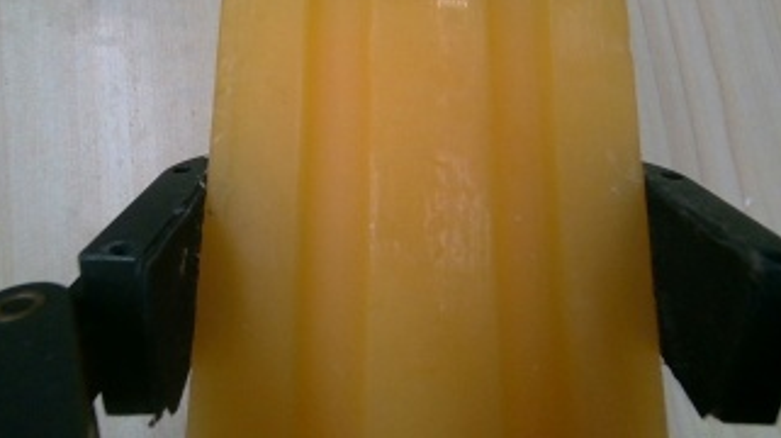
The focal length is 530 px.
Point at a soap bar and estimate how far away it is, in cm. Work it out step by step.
Position in the image: (424, 302)
Endpoints: (210, 188), (641, 188)
Size in pixels = 641 - 210 = 431 px
True size ≈ 6.5 cm
Depth = focal length * true size / size in pixels = 530 * 6.5 / 431 = 8.0 cm
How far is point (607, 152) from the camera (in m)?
0.080
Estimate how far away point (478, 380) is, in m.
0.072
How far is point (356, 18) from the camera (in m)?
0.084
